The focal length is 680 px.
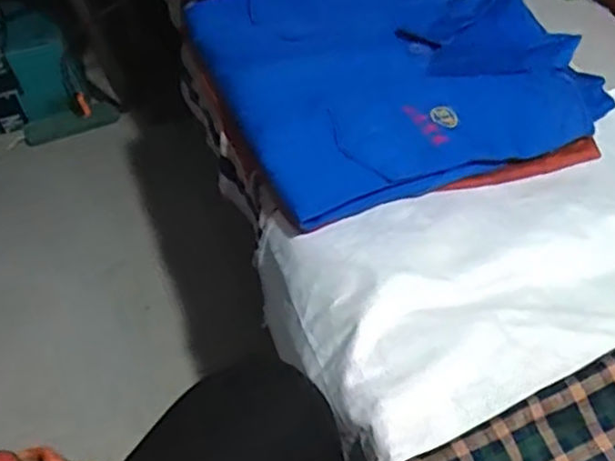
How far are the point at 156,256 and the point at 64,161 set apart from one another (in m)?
0.248

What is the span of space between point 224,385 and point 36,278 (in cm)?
93.7

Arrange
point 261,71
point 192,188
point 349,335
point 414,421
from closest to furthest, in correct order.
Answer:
point 414,421, point 349,335, point 261,71, point 192,188

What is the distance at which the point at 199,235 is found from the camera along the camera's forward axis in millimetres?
1292

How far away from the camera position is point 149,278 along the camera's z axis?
129.6cm

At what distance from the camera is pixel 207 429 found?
0.455 meters

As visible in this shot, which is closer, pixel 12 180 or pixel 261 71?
pixel 261 71

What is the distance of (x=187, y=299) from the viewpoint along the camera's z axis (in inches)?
52.14

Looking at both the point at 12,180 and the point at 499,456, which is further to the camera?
the point at 12,180

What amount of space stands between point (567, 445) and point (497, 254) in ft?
0.582

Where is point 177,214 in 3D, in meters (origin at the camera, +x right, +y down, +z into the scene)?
(-0.241, -0.030, 1.280)

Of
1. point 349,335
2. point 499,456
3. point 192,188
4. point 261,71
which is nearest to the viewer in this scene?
point 499,456

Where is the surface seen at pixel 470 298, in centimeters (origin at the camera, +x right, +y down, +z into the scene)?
(12.9, 5.4, 52.5)

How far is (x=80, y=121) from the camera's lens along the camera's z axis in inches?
51.11

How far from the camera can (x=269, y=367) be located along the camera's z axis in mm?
448

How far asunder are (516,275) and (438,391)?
12.4 centimetres

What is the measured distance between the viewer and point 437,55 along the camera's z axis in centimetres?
71.8

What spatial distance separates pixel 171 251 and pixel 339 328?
0.826 metres

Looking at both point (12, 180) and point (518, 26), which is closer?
point (518, 26)

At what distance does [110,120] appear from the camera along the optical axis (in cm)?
130.2

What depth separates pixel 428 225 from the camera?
1.863 ft

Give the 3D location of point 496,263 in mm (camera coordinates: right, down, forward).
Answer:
(154, 27, 542)

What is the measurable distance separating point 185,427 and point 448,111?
0.365m
